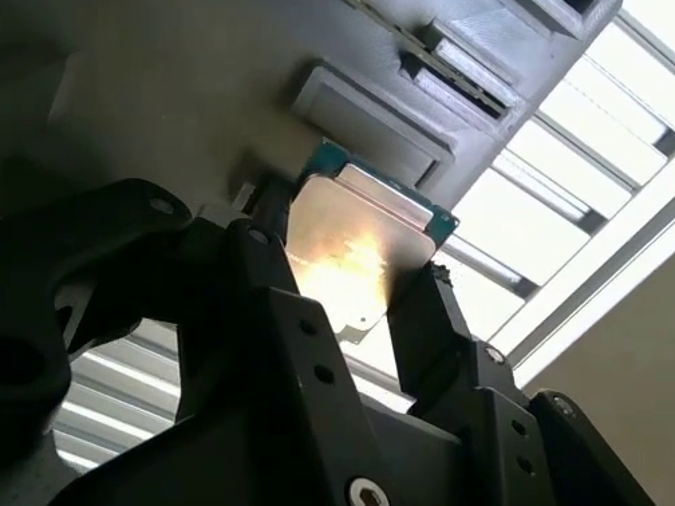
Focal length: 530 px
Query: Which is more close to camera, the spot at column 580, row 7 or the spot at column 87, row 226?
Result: The spot at column 87, row 226.
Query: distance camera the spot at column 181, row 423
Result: 0.072 meters.
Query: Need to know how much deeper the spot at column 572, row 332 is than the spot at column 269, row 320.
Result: 0.165 meters.
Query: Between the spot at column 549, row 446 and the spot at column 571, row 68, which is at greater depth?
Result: The spot at column 571, row 68.
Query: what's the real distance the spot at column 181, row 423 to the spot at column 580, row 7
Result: 0.153 meters.
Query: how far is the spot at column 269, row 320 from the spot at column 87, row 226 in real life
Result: 0.036 meters.
